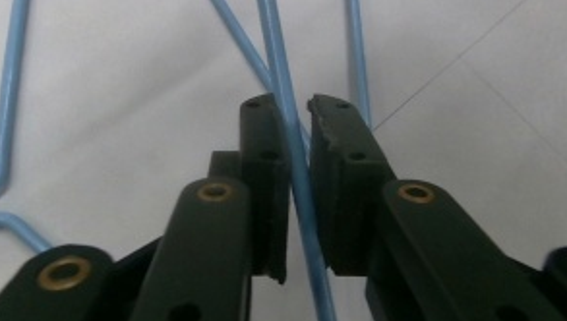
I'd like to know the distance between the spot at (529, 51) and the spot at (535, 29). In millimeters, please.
about 16 mm
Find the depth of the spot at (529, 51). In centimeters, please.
about 20.7 cm
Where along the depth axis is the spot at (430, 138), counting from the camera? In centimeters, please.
about 17.4 cm
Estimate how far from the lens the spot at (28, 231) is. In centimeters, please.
about 12.4 cm
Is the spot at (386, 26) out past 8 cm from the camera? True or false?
true
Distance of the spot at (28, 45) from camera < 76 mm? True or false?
false
